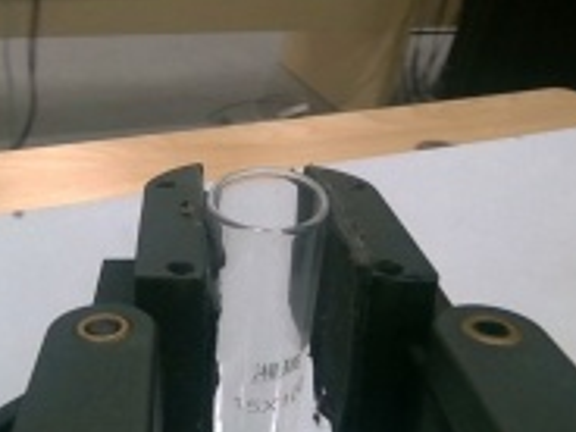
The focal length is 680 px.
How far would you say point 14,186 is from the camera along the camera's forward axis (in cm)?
41.1

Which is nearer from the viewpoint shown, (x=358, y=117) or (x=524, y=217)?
(x=524, y=217)

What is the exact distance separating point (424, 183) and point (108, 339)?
426 millimetres

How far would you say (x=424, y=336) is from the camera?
0.272ft

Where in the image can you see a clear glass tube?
[258, 358]

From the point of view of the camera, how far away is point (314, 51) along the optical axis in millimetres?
2237

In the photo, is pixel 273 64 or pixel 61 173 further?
pixel 273 64

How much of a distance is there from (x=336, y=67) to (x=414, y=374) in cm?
212.1

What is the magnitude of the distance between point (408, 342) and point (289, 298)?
17 mm

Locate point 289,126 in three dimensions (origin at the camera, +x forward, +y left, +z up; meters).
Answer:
(0.556, 0.001, 0.072)

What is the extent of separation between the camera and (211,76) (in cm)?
219.7

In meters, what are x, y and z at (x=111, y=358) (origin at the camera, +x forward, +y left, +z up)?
(0.066, 0.018, -0.014)

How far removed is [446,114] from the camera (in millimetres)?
632

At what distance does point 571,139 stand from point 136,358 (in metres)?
0.58

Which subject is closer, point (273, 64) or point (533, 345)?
point (533, 345)

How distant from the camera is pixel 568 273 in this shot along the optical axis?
0.42m

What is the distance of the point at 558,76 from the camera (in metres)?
1.50

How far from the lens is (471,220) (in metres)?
0.45
